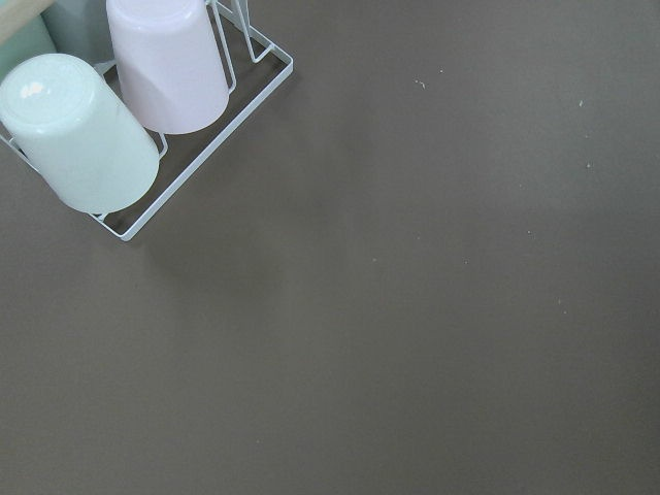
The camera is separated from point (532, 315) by 0.42 m.
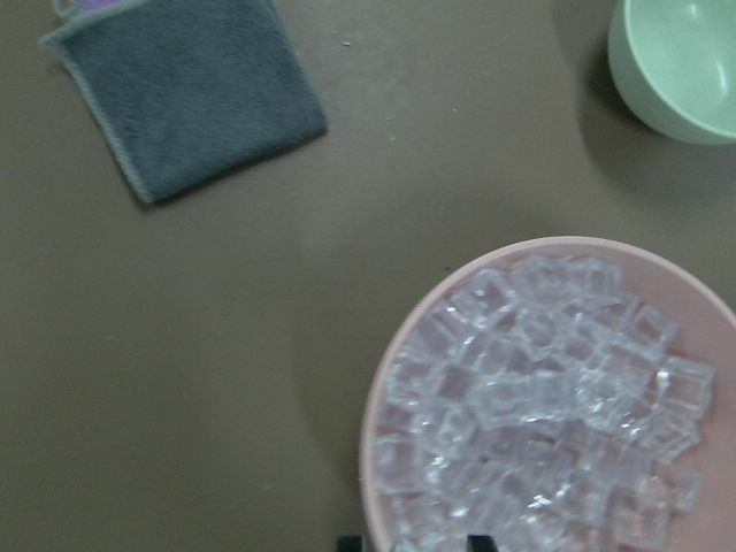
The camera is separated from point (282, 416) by 0.31 m.
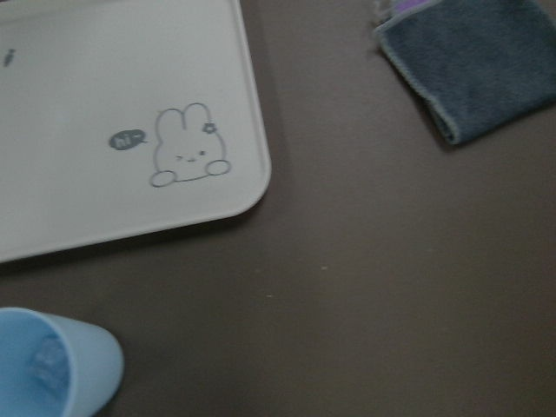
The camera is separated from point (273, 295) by 0.28 m.
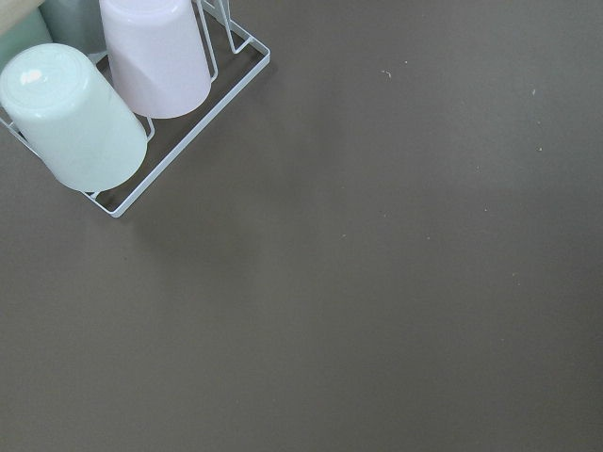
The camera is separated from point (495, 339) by 0.41 m.
